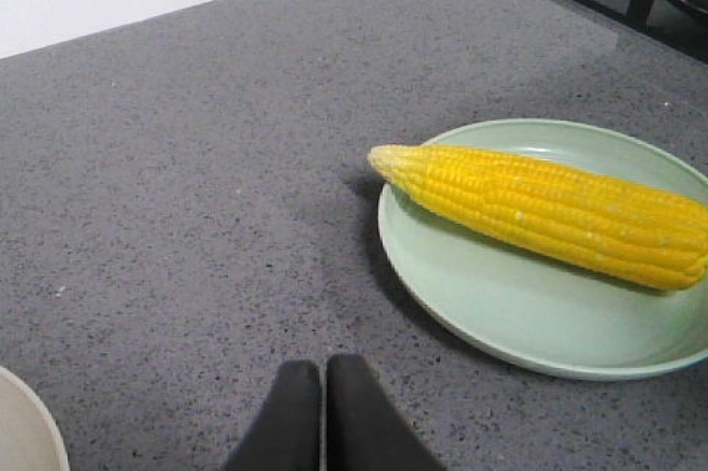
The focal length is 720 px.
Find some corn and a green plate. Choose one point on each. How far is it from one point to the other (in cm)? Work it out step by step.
Corn: pixel (638, 233), depth ≈ 35.6 cm
Green plate: pixel (549, 317), depth ≈ 36.2 cm
Difference across the image ≈ 5.9 cm
Depth difference = 36.2 − 35.6 = 0.6 cm
Total distance = √(difference across the image² + depth difference²) = √(5.9² + 0.6²) = 5.9 cm
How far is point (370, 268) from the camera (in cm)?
39.7
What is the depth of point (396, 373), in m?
0.345
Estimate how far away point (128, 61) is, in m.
0.572
